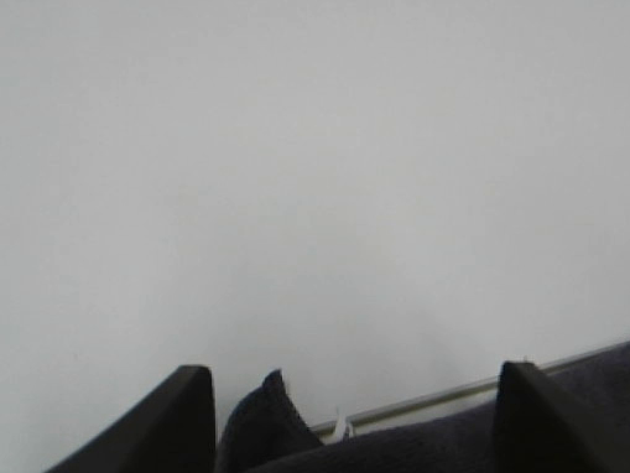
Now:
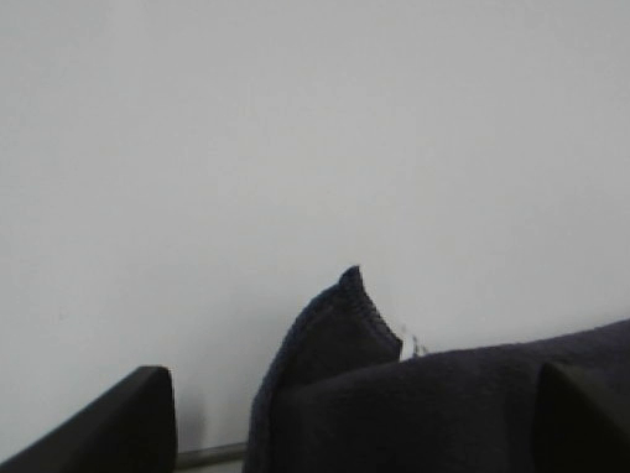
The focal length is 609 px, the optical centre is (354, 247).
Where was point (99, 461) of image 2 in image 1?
on the gripper
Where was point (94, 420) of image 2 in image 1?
on the gripper
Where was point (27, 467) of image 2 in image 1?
on the gripper
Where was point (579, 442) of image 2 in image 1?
on the gripper
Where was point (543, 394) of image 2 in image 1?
on the gripper
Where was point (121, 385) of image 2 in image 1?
on the gripper
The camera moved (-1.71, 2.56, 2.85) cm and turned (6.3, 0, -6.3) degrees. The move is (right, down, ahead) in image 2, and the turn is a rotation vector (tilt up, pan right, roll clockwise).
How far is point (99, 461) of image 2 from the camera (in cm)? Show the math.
Same point in image 1: it moves with the camera, so can't triangulate
Estimated depth ~ 8.7 cm
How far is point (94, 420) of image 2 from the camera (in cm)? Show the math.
Same point in image 1: it moves with the camera, so can't triangulate
Estimated depth ~ 9.3 cm
